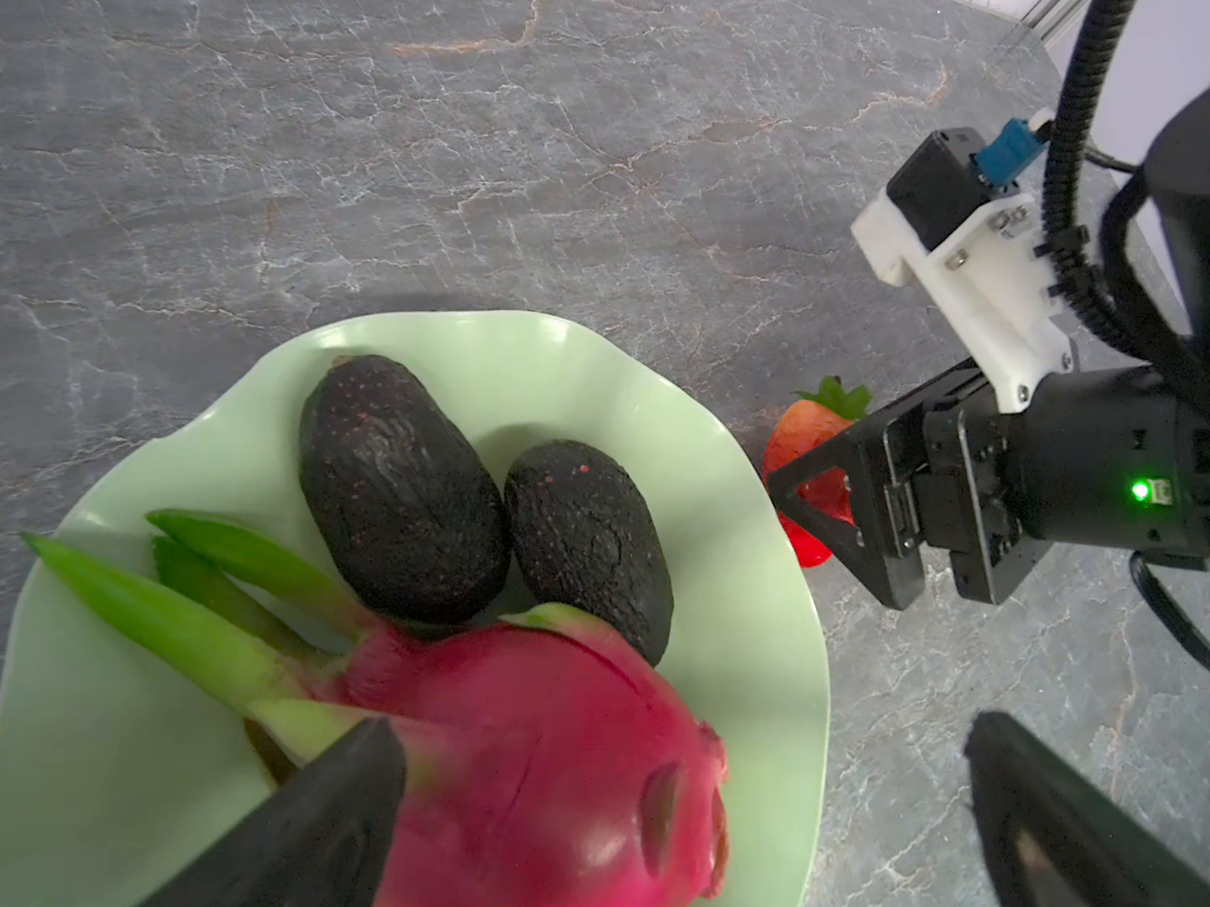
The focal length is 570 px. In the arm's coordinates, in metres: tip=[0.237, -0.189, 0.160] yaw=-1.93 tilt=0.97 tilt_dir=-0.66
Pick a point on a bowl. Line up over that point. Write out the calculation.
Bowl: pixel (97, 674)
Going straight down, the gripper lands at: (573, 743)
Gap right in the picture ≈ -0.109 m
Gap up in the picture ≈ 0.016 m
Picture right, in the arm's axes = (cos(yaw), sin(yaw)) = (cos(-1.93), sin(-1.93)) = (-0.352, -0.936)
Picture up, in the arm's axes = (-sin(yaw), cos(yaw)) = (0.936, -0.352)
Move = gap right × picture right + gap up × picture up = -0.109 × (-0.352, -0.936) + 0.016 × (0.936, -0.352) = (0.053, 0.096) m
New position = tip + move = (0.237, -0.189) + (0.053, 0.096) = (0.290, -0.093) m
Length of the move = √(0.053² + 0.096²) = 0.110 m
Already lined up (within 0.02 m)? 0.110 ≥ 0.02, so no
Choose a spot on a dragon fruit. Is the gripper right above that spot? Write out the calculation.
Dragon fruit: pixel (553, 763)
Going straight down, the gripper lands at: (573, 743)
Gap right in the picture ≈ -0.005 m
Gap up in the picture ≈ -0.003 m
Picture right, in the arm's axes = (cos(yaw), sin(yaw)) = (cos(-1.93), sin(-1.93)) = (-0.352, -0.936)
Picture up, in the arm's axes = (-sin(yaw), cos(yaw)) = (0.936, -0.352)
Move = gap right × picture right + gap up × picture up = -0.005 × (-0.352, -0.936) + (-0.003) × (0.936, -0.352) = (-0.001, 0.006) m
New position = tip + move = (0.237, -0.189) + (-0.001, 0.006) = (0.236, -0.183) m
Length of the move = √((-0.001)² + 0.006²) = 0.006 m
Lined up (within 0.02 m)? 0.006 < 0.02, so yes
